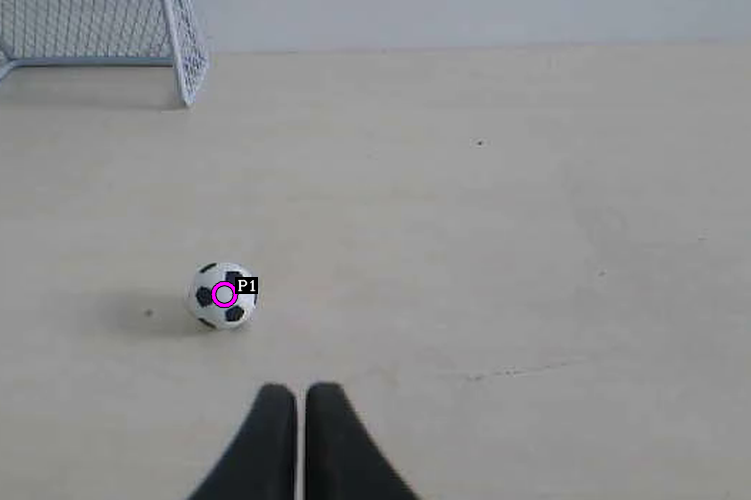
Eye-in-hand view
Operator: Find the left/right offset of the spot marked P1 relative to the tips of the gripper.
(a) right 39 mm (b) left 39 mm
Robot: b
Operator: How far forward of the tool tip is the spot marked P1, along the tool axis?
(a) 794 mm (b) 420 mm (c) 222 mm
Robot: c
